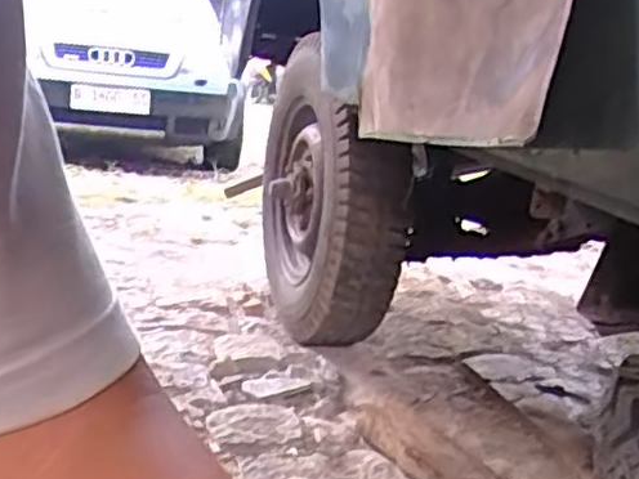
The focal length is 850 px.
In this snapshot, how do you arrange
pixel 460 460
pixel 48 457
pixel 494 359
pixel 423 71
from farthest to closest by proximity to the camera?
pixel 494 359
pixel 460 460
pixel 423 71
pixel 48 457

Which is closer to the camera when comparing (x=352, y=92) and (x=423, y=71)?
(x=423, y=71)

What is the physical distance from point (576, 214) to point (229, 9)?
115.0 centimetres

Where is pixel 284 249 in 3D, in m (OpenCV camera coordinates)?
(-0.086, 0.023, 2.052)

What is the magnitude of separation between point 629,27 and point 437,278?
6.444 feet

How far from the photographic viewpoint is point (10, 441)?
9.42 inches

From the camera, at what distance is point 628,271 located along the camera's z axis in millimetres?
866

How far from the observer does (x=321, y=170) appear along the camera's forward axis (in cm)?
173.1

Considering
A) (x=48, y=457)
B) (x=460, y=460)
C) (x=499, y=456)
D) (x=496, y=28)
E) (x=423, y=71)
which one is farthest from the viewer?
(x=499, y=456)

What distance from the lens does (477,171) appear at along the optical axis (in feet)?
6.692

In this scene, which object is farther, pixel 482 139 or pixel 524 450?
pixel 524 450

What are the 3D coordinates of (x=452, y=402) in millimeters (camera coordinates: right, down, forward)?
(274, 337, 1771)

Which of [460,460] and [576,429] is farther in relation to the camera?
[576,429]

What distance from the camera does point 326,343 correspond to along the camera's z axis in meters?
1.984

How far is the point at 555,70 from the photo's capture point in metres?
0.720

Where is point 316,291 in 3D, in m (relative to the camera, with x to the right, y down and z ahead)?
(-0.007, 0.108, 1.755)

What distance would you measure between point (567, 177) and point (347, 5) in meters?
0.795

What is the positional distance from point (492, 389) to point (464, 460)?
18.99 inches

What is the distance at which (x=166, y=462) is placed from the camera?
23.4cm

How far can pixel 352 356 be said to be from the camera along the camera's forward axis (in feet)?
6.380

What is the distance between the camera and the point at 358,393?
1712 mm

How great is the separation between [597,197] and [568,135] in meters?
0.080

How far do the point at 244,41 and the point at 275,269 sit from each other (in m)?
0.613
